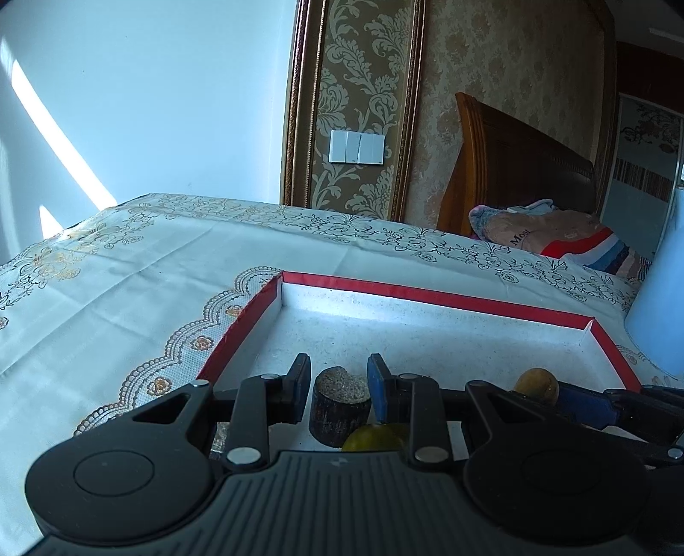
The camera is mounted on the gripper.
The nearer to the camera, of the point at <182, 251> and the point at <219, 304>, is the point at <219, 304>.
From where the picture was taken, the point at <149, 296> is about 0.271 m away.
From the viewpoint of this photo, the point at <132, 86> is 0.527 m away.
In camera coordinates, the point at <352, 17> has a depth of 0.622 m.
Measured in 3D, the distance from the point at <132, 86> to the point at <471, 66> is 1.118 m.
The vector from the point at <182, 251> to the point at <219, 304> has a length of 0.134 m.
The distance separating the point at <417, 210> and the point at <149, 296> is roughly 0.987 m.
